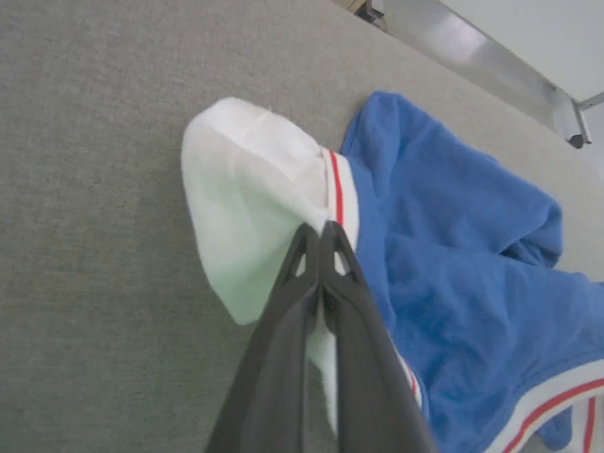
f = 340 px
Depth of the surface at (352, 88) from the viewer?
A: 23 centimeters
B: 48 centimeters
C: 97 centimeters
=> A: 23 centimeters
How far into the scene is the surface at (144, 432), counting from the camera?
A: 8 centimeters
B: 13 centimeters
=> B: 13 centimeters
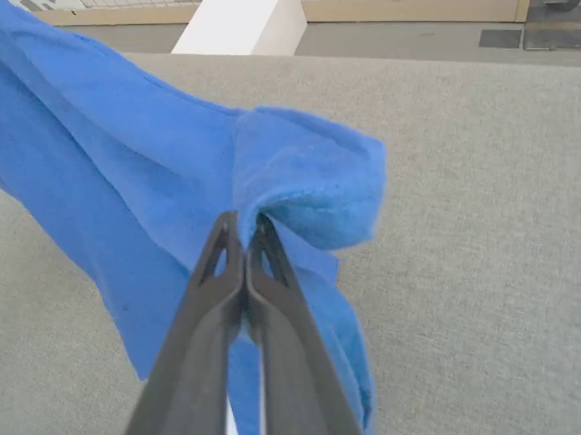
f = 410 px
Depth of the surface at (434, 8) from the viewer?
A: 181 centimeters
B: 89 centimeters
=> B: 89 centimeters
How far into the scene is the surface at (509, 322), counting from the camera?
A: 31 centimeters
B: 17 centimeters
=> A: 31 centimeters
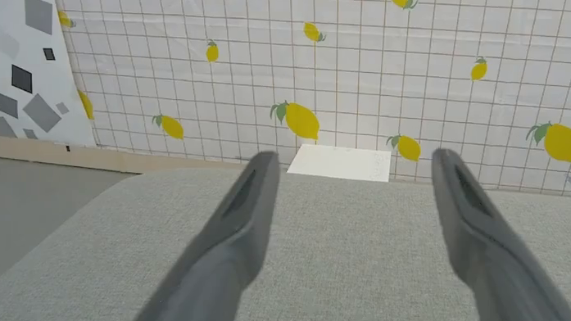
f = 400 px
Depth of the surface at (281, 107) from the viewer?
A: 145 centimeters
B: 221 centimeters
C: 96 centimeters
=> C: 96 centimeters
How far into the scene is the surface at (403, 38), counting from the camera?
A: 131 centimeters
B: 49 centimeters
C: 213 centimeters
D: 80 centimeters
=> D: 80 centimeters
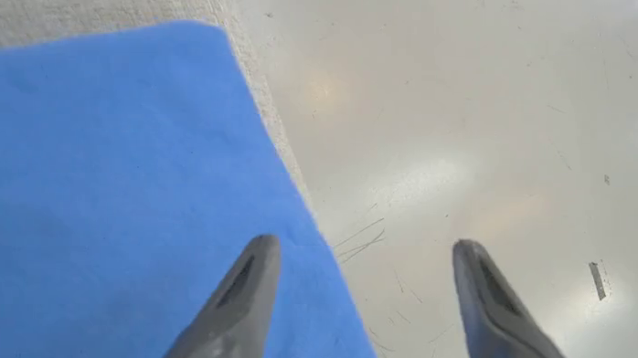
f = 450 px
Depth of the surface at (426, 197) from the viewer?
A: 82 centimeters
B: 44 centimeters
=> B: 44 centimeters
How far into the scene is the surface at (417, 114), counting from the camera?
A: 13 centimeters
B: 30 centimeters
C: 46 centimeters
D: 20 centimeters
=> C: 46 centimeters
